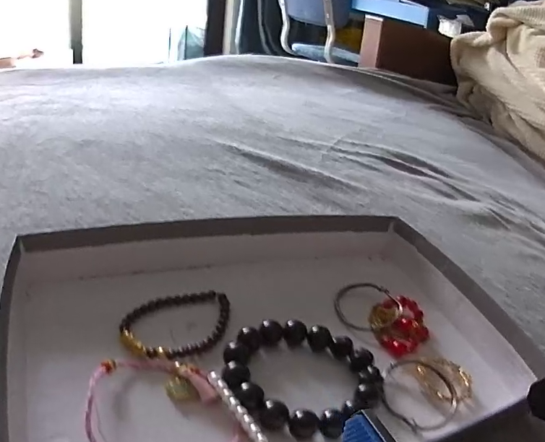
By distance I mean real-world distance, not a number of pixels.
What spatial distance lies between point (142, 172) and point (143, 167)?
0.010 m

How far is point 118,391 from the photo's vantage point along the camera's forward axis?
192 mm

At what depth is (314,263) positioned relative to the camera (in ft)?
1.112

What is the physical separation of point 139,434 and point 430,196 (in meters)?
0.450

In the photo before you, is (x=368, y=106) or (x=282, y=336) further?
(x=368, y=106)

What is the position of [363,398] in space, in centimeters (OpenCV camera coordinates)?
(5.0, 8.8, 21.4)

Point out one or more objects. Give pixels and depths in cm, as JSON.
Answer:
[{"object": "grey bedspread", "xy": [95, 146], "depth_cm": 47.7}]

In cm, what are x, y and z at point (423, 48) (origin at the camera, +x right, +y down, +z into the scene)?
(48.2, -53.3, 124.5)

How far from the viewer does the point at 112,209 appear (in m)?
0.355

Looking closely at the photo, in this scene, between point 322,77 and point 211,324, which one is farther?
point 322,77

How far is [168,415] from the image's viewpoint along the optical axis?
187mm

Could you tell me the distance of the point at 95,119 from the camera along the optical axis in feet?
1.867

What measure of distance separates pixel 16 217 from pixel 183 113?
0.374 m

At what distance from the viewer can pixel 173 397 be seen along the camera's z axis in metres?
0.196

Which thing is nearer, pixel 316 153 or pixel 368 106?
pixel 316 153

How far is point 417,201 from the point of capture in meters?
0.498

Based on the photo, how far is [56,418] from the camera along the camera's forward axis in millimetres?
168

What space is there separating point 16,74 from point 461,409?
0.921m
